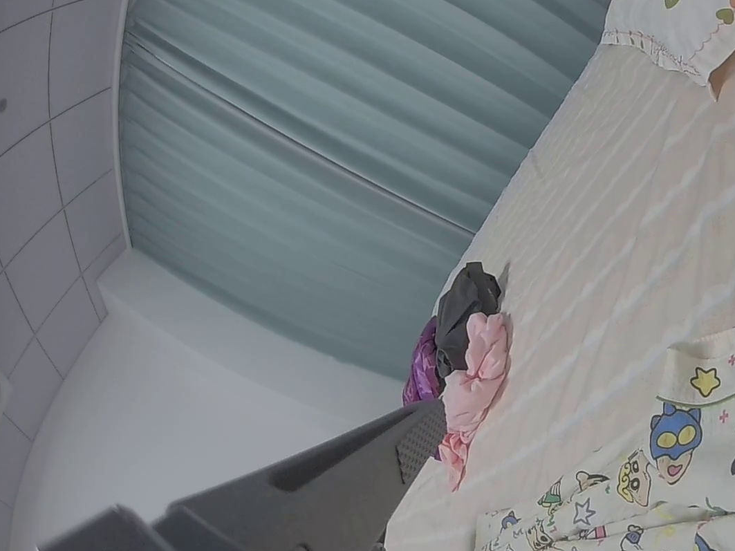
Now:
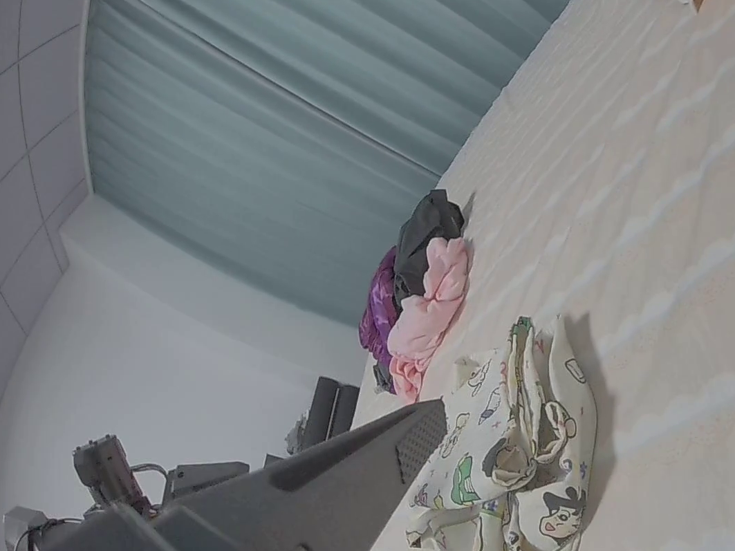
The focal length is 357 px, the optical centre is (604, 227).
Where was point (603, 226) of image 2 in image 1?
[638, 328]
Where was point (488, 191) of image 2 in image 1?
[522, 264]
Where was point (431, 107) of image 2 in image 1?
[461, 168]
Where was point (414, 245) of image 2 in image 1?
[454, 319]
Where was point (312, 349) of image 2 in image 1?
[353, 400]
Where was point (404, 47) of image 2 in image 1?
[431, 111]
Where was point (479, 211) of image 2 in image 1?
[515, 284]
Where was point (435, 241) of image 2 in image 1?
[475, 317]
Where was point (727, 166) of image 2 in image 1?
out of view
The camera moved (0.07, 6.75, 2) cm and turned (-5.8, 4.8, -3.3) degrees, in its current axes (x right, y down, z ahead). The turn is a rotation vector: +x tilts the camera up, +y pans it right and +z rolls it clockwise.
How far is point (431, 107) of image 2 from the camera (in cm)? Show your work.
Match in image 1: (461, 168)
Lens distortion: too large to triangulate
Depth ≈ 154.2 cm
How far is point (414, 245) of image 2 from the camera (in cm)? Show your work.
Match in image 1: (454, 319)
Lens distortion: too large to triangulate
Depth ≈ 69.2 cm
